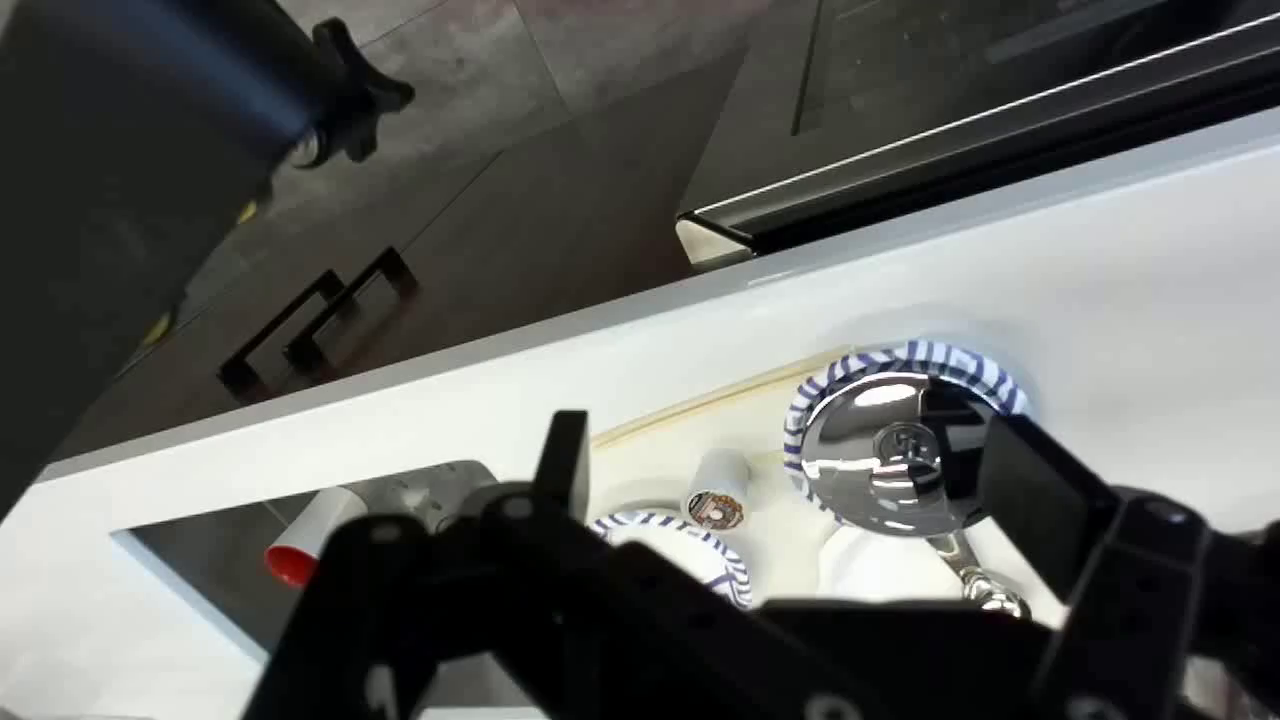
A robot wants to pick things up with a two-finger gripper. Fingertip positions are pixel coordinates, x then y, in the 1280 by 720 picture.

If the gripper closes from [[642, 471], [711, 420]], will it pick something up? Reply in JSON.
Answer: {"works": false, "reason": "misses"}

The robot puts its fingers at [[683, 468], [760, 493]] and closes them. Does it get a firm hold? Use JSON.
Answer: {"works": true}

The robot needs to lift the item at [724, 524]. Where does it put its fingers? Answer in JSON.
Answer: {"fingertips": [[677, 470], [767, 492]]}

